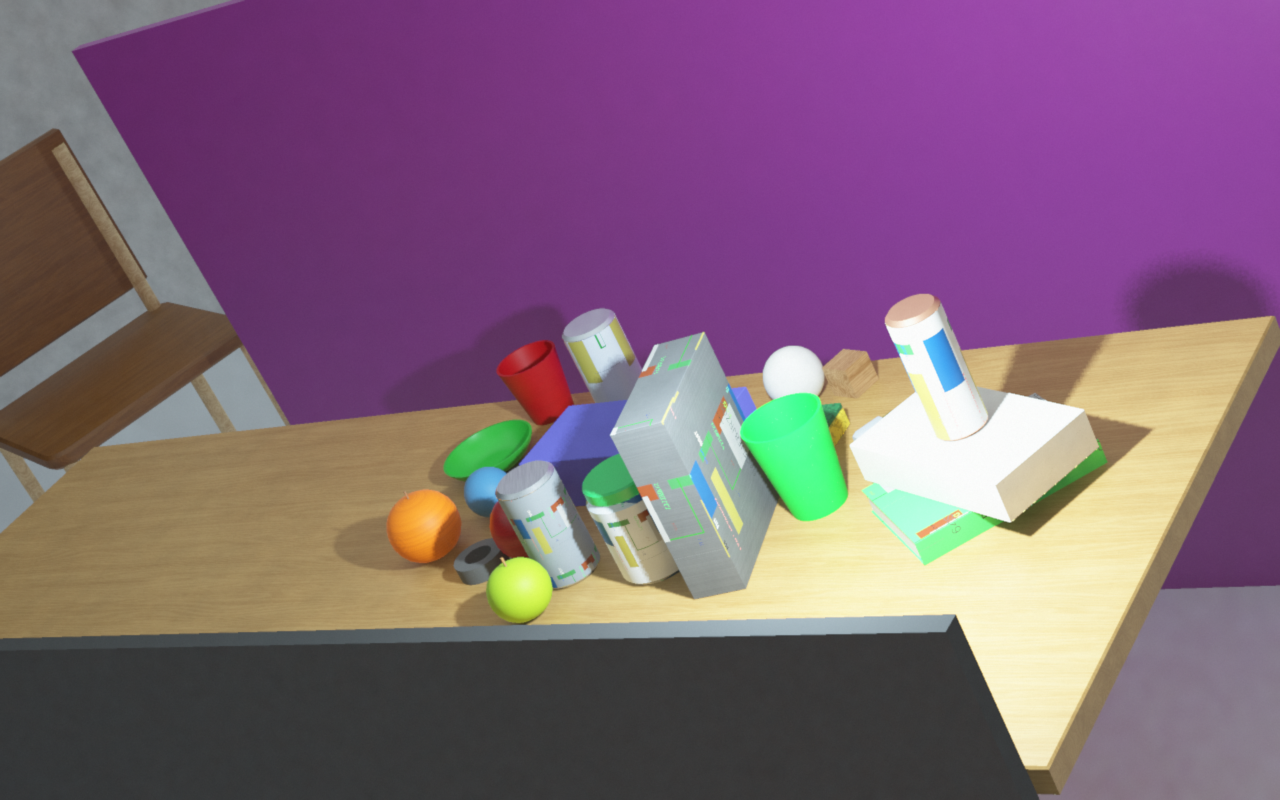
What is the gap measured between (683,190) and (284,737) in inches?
41.20

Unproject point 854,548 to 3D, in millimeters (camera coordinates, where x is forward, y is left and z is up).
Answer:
(2054, -203, -141)

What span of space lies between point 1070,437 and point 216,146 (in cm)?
167.7

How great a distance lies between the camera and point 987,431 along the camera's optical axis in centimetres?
199.2

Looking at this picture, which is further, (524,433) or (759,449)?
(524,433)

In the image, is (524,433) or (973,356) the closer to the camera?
(973,356)

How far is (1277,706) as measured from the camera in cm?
254.4

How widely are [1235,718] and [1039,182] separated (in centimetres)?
67.3

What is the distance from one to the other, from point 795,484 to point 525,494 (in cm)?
27.5

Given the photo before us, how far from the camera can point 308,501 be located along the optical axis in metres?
2.699

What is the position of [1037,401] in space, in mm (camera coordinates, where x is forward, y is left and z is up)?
(1999, -366, -1)

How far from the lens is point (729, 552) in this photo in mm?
2059

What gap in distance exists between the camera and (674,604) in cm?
210.8

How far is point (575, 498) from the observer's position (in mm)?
2367

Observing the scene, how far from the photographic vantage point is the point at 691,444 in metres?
2.038

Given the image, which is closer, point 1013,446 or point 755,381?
point 1013,446

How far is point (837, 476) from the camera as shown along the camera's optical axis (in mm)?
2121
